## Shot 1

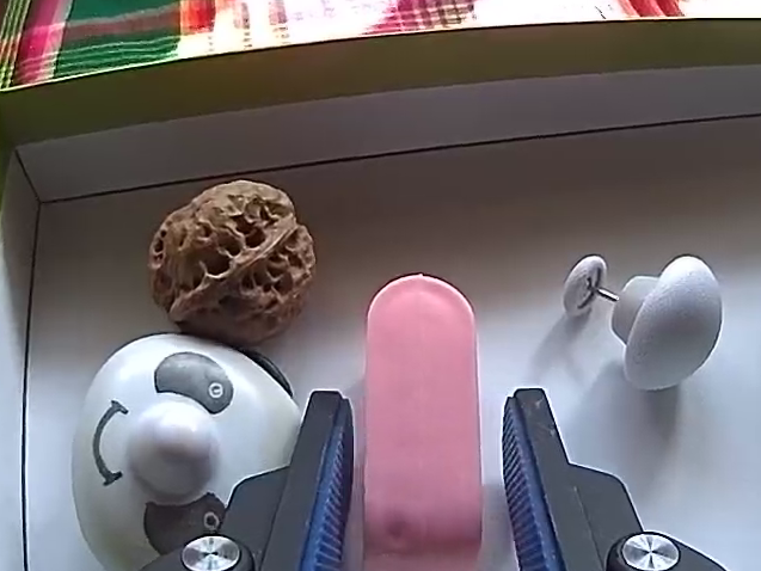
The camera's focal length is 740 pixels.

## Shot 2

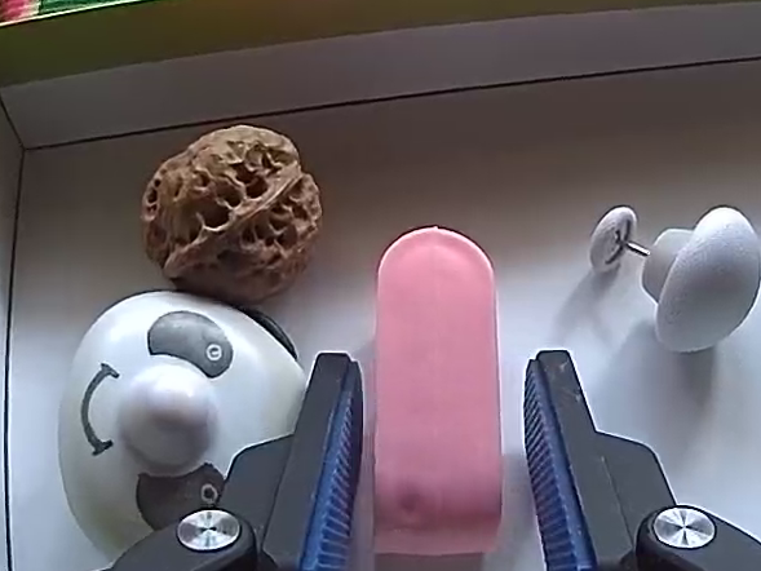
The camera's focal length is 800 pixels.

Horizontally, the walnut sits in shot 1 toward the left.
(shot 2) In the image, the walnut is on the left.
